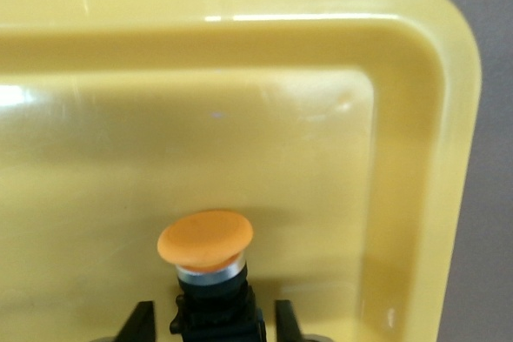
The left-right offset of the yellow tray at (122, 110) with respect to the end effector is 3.7 centimeters left.
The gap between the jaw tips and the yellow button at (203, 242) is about 5.1 centimeters.
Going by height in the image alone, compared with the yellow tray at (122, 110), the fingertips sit lower.
